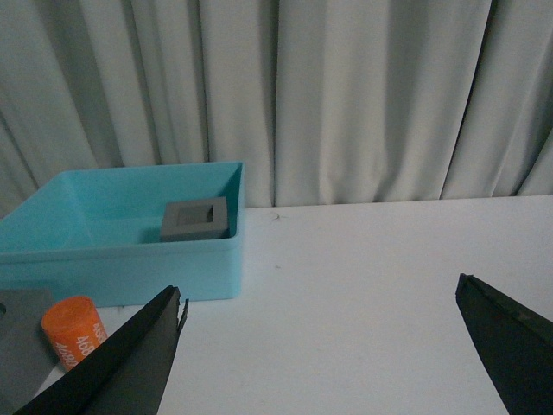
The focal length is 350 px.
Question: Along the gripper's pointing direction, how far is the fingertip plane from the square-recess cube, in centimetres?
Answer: 34.3cm

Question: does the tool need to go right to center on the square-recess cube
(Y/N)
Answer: N

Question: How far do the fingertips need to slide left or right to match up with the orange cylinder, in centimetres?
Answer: Left: 20.4cm

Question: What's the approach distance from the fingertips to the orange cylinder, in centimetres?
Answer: 14.6cm

